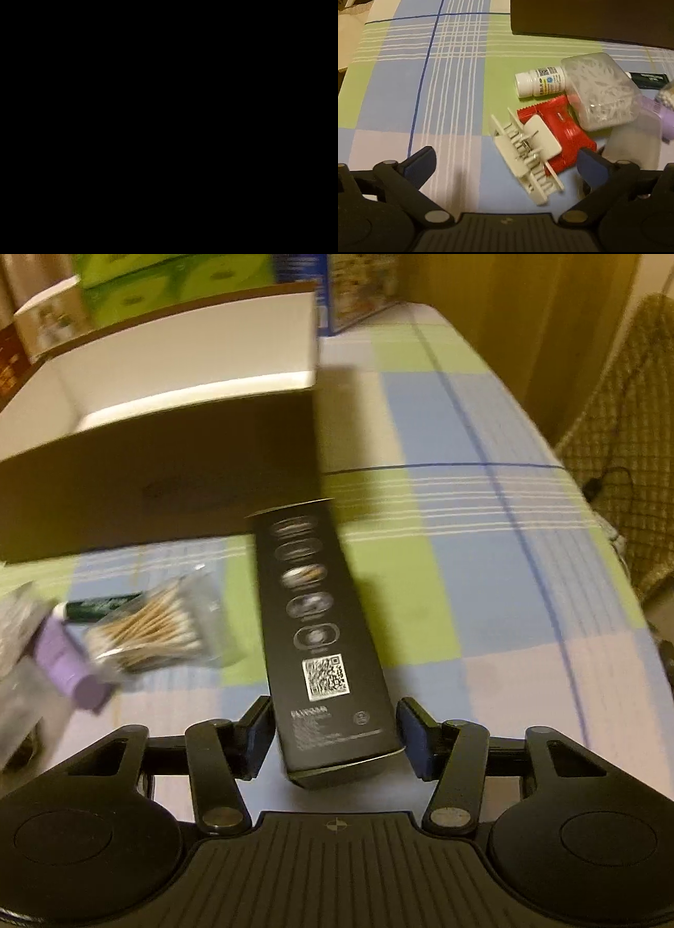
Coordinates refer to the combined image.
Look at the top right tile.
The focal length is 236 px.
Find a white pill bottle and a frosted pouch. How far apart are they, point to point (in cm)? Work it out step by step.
White pill bottle: at (538, 82), depth: about 22.3 cm
Frosted pouch: at (634, 146), depth: about 17.1 cm
Offset across the image: about 9.3 cm
Depth offset = 22.3 - 17.1 = 5.2 cm
Total distance = sqrt(offset across the image^2 + depth offset^2) = sqrt(9.3^2 + 5.2^2) = 10.7 cm
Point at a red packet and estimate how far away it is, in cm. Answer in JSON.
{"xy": [558, 125], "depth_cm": 19.6}
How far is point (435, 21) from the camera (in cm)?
30.4
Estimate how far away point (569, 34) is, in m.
0.282
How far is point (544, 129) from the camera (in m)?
0.177
